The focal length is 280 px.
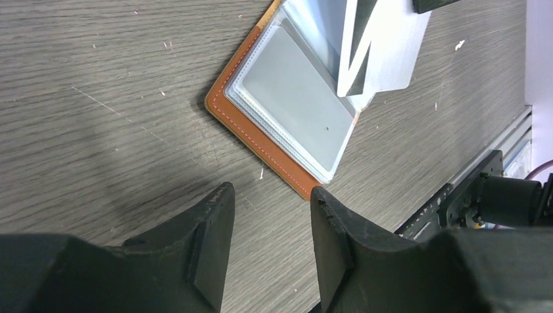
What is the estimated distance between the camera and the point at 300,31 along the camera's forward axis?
0.547 ft

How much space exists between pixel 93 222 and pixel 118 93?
57 millimetres

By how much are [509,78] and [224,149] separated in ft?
1.697

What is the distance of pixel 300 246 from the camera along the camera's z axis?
0.648ft

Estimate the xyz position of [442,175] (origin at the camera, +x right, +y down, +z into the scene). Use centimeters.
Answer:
(19.3, 2.3, 33.0)

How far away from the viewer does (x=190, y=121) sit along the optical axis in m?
0.143

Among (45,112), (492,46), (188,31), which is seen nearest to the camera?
(45,112)

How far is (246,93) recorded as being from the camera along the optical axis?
0.147 meters

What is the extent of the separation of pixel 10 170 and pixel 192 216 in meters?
0.070

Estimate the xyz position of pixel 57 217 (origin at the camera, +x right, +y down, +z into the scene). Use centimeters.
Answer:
(-8.8, 2.5, 11.3)

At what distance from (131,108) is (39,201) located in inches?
1.99

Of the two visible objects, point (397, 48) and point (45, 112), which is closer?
point (45, 112)

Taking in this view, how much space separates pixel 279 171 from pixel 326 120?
0.046 metres

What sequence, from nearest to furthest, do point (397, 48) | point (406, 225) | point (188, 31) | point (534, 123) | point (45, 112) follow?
point (45, 112) < point (188, 31) < point (397, 48) < point (406, 225) < point (534, 123)

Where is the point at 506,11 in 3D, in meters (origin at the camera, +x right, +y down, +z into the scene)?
(0.342, -0.215, 0.420)

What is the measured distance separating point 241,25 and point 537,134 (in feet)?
2.221

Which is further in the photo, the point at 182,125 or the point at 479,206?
the point at 479,206

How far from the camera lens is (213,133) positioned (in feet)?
0.495

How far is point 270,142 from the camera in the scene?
16.4 cm

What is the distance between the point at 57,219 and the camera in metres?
0.113

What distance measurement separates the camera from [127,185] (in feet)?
0.419

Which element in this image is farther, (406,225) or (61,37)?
(406,225)

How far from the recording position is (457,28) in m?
0.323
